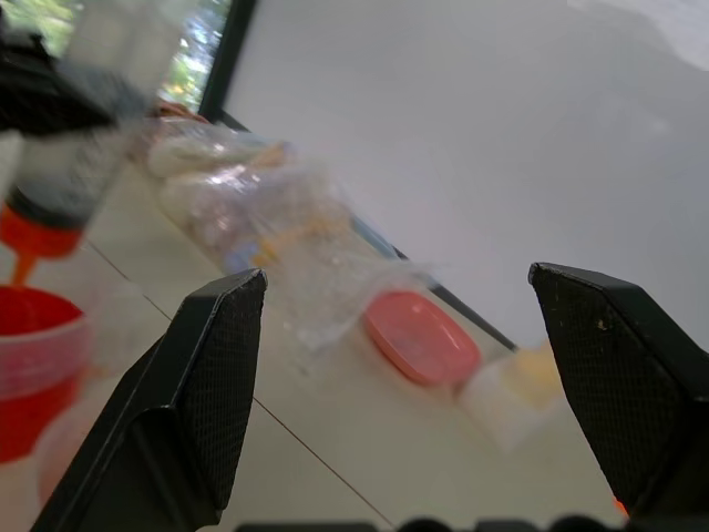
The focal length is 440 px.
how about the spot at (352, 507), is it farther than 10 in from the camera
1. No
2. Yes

2. Yes

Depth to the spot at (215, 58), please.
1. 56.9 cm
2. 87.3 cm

2. 87.3 cm

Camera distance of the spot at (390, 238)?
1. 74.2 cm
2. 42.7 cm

1. 74.2 cm

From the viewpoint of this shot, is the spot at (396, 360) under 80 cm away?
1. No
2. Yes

2. Yes

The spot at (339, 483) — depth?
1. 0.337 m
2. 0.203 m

1. 0.337 m

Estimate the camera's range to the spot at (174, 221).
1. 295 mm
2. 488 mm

2. 488 mm

